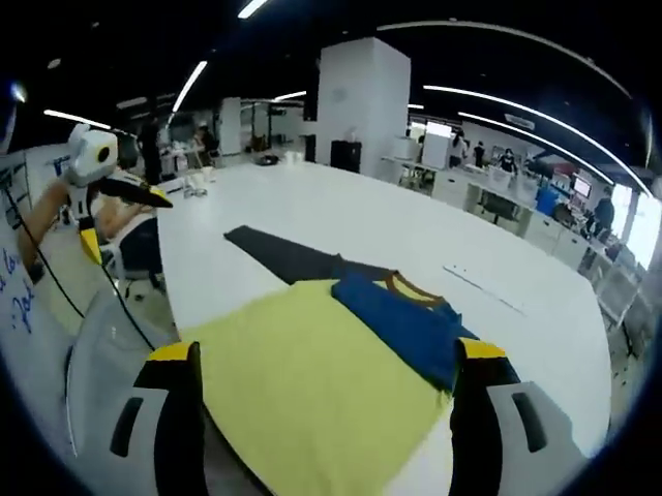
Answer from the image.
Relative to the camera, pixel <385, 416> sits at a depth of 0.21 m.
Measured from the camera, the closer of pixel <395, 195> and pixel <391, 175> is pixel <395, 195>.
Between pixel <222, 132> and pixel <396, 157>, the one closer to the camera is pixel <396, 157>.
